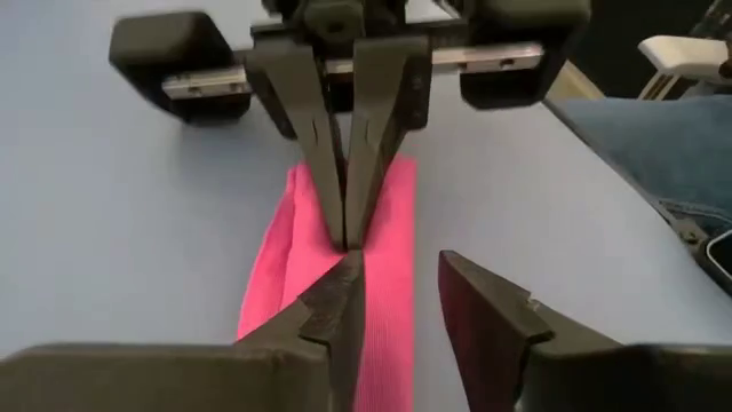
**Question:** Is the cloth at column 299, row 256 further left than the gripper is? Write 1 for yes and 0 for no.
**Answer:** 1

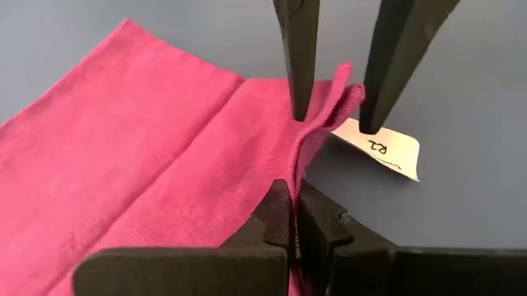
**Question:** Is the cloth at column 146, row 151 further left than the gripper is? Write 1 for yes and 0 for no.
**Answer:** 1

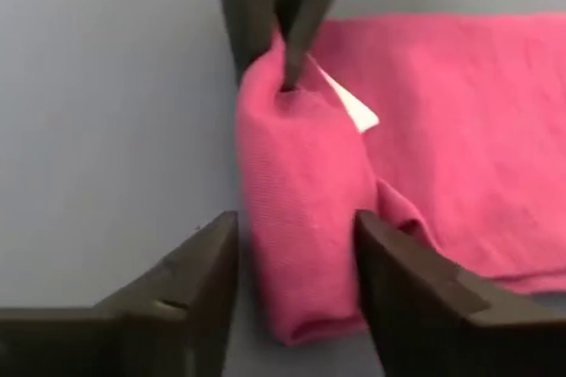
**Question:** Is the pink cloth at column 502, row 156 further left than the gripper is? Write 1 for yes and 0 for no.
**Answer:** 0

